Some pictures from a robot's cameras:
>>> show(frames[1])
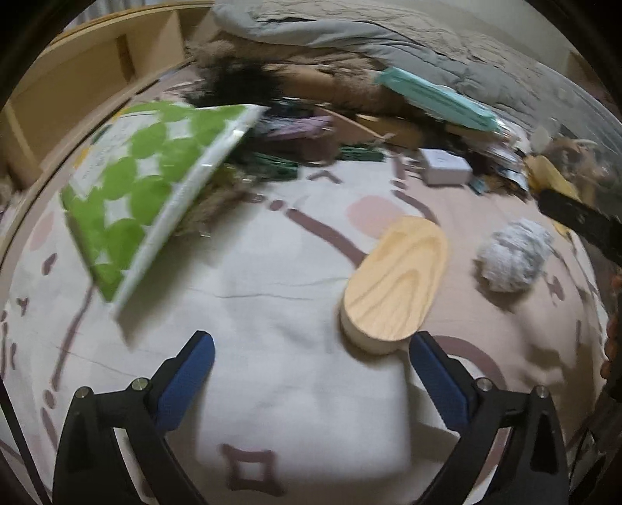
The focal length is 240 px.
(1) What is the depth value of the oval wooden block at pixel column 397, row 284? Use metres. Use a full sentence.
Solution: The oval wooden block at pixel column 397, row 284 sits about 0.114 m away.
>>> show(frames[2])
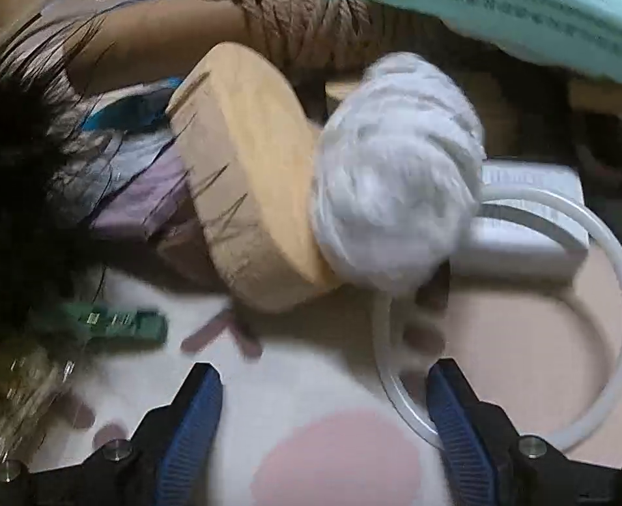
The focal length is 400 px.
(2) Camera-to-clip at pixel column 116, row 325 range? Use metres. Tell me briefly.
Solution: Close to 0.124 m.
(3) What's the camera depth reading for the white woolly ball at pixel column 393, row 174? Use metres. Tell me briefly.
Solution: 0.091 m or so.
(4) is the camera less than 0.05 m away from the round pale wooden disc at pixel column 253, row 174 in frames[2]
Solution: no
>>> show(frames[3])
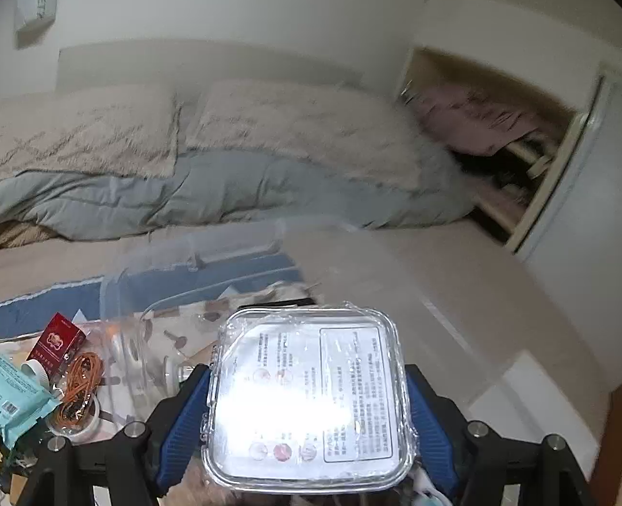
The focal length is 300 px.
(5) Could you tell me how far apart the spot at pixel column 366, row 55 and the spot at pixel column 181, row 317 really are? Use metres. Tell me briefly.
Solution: roughly 1.241 m
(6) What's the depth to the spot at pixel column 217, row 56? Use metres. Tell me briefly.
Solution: I'd say 0.813 m.
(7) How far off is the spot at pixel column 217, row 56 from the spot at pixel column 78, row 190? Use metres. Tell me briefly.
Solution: My estimate is 0.662 m.
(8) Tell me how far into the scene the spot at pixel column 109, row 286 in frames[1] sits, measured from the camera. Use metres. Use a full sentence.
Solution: The spot at pixel column 109, row 286 in frames[1] sits about 0.090 m away.
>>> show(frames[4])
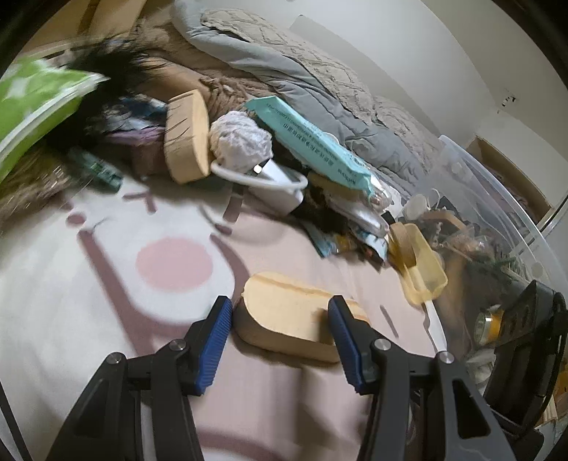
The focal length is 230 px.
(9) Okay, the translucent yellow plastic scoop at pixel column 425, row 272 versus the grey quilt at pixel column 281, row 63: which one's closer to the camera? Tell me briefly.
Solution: The translucent yellow plastic scoop.
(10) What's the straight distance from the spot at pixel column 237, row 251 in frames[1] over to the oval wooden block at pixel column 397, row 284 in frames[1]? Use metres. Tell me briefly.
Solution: About 0.099 m apart.
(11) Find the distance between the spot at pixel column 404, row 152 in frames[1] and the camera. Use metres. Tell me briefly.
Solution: Close to 0.230 m.
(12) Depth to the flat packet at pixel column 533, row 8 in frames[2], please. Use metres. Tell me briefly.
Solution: Around 0.088 m.
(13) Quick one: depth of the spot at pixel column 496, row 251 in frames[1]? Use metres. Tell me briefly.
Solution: Looks like 0.125 m.
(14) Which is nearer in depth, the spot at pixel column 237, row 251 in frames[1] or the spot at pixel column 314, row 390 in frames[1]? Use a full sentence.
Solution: The spot at pixel column 314, row 390 in frames[1] is closer to the camera.
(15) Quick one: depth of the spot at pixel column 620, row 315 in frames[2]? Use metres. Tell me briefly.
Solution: 0.104 m, roughly.
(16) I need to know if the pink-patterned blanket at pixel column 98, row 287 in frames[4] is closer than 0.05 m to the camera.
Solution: no
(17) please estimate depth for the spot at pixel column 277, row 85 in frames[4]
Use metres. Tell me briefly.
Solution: It's 0.576 m away.
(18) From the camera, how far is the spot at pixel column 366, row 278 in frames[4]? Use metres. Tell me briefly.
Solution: I'd estimate 0.220 m.
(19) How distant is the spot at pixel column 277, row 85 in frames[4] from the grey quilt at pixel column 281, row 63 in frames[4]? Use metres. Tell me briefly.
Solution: About 0.073 m, straight-line.
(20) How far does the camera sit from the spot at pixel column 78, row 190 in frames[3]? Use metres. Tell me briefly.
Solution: Approximately 0.465 m.
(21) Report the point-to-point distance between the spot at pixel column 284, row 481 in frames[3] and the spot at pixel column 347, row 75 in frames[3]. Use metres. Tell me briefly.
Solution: I'd say 1.314 m.
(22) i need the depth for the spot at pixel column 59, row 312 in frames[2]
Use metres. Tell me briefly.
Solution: About 0.120 m from the camera.
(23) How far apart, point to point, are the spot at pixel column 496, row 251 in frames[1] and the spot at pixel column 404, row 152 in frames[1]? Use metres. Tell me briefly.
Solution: I get 0.159 m.
